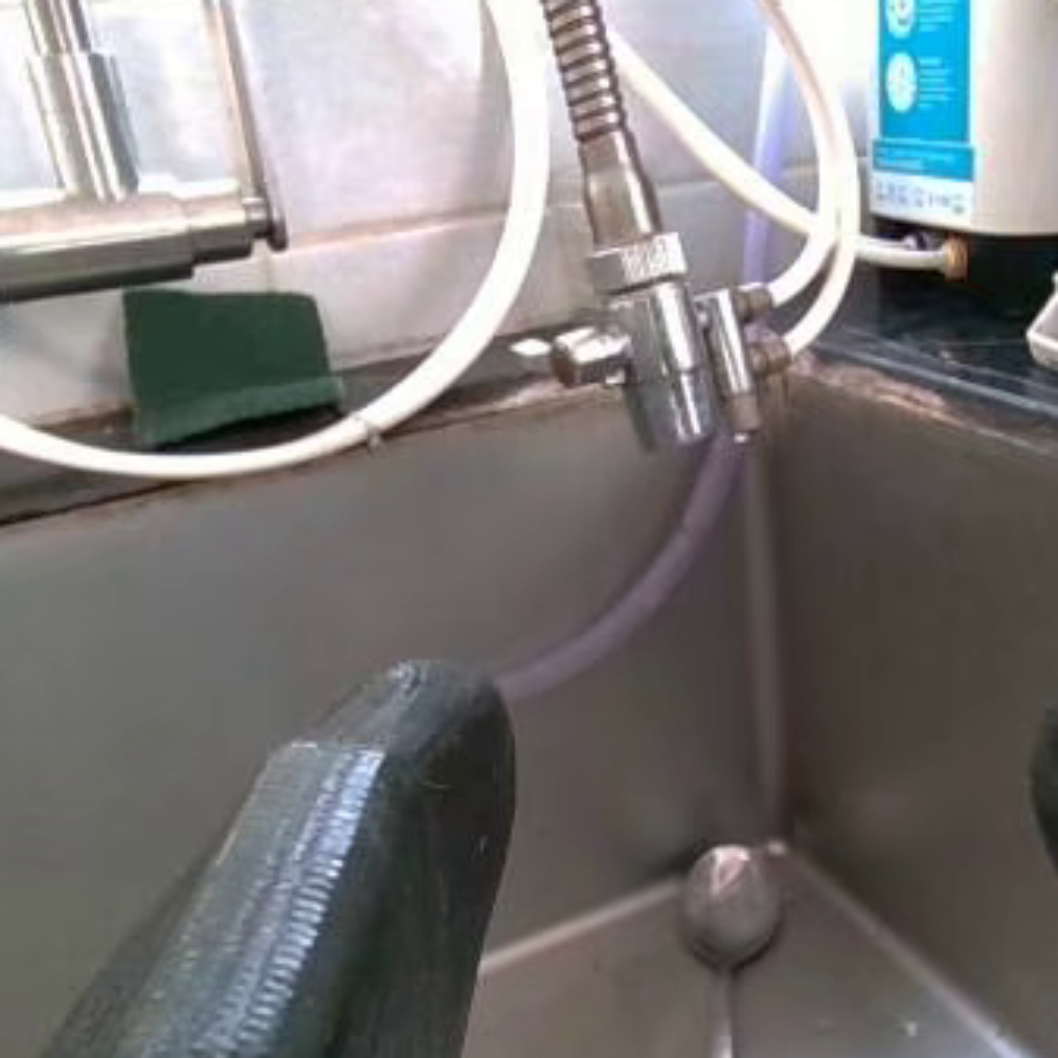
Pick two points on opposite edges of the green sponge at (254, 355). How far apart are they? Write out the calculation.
Actual size ~ 6.0 cm
Endpoints: (131, 370), (324, 347)
Size in pixels = sqrt((324 - 131)**2 + (370 - 347)**2) = 194 px
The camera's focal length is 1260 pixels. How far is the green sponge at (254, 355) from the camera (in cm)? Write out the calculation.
Depth = focal length * actual size / size in pixels = 1260 * 6.0 / 194 = 39.0 cm
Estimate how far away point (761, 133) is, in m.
0.467
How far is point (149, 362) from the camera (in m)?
0.402
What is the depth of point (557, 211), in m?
0.447
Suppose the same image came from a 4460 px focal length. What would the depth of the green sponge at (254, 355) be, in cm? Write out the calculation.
Depth = focal length * actual size / size in pixels = 4460 * 6.0 / 194 = 137.9 cm
